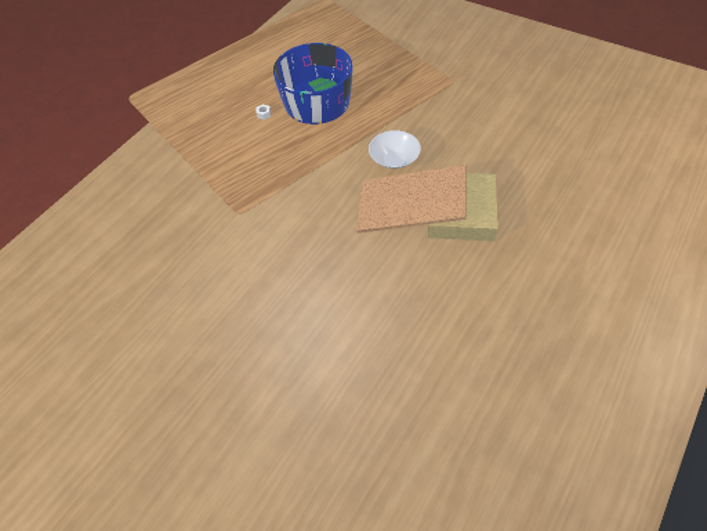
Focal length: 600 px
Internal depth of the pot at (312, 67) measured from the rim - 73 mm
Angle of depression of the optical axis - 55 deg
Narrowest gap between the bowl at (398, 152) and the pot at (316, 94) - 106 mm
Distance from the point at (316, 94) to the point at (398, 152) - 179 mm
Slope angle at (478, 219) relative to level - 0 deg
